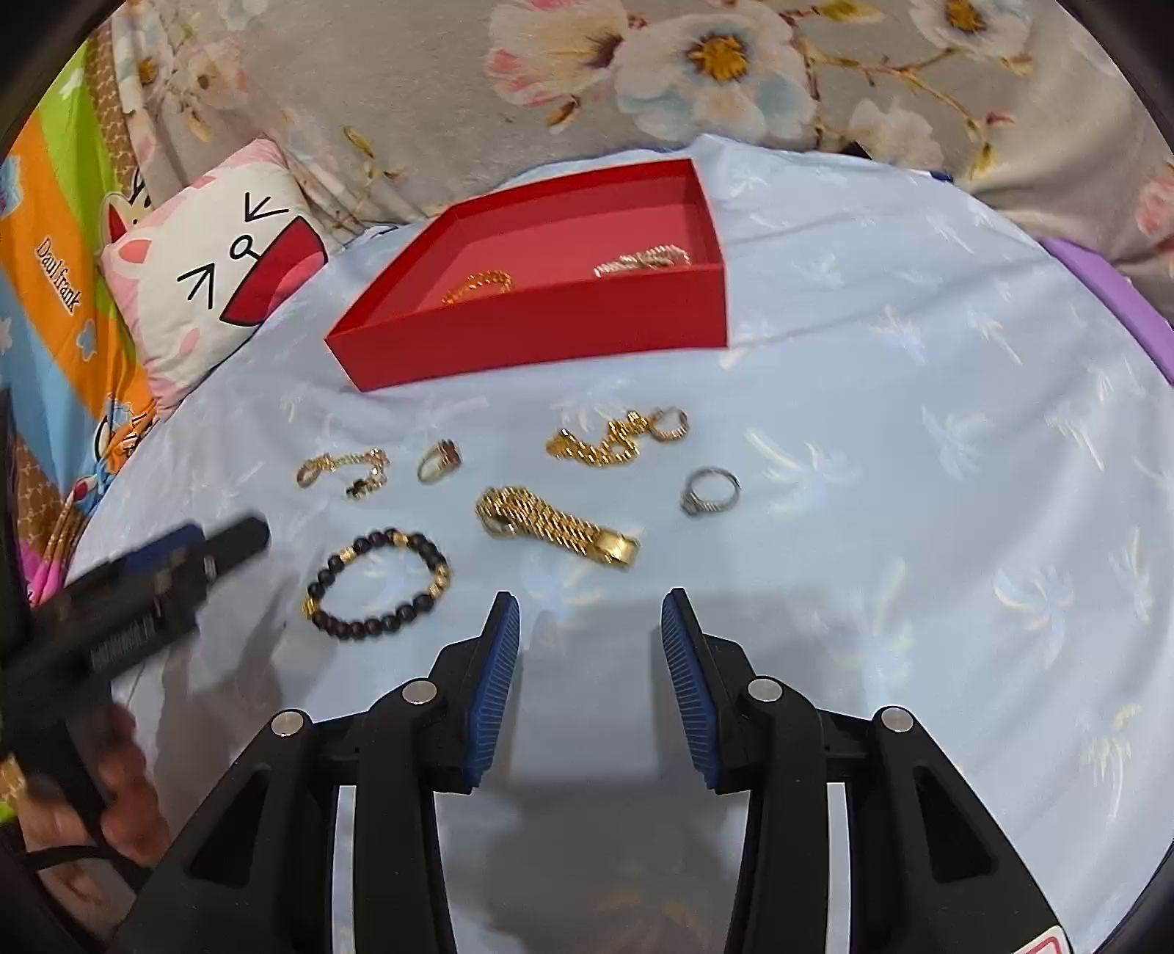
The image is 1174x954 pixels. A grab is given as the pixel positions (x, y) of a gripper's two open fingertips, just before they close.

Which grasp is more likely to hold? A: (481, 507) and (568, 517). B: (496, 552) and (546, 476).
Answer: B

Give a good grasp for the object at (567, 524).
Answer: [[502, 550], [547, 479]]

